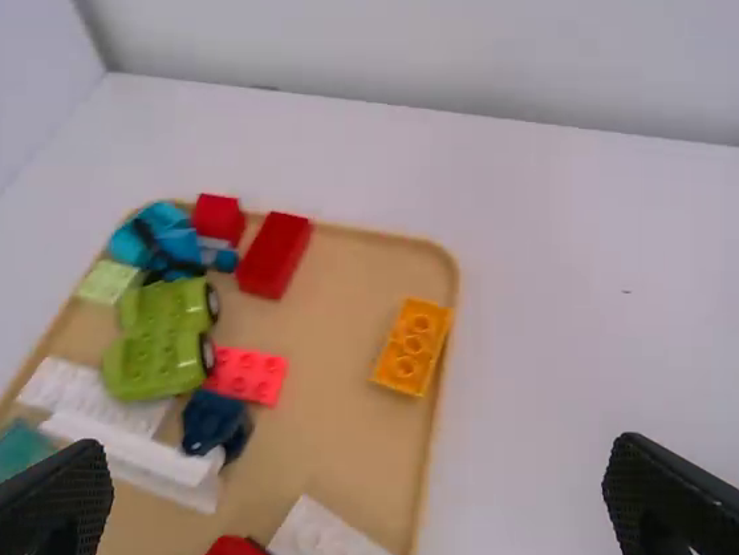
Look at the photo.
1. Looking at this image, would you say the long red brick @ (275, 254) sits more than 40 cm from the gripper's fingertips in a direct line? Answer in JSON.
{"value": false}
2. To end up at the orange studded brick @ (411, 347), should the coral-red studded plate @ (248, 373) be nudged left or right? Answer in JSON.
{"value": "right"}
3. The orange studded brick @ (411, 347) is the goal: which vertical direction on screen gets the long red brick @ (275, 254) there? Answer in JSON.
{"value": "down"}
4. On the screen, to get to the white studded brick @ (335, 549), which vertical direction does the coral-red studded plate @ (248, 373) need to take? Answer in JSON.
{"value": "down"}
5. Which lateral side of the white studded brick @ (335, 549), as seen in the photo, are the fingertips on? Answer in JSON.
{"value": "right"}
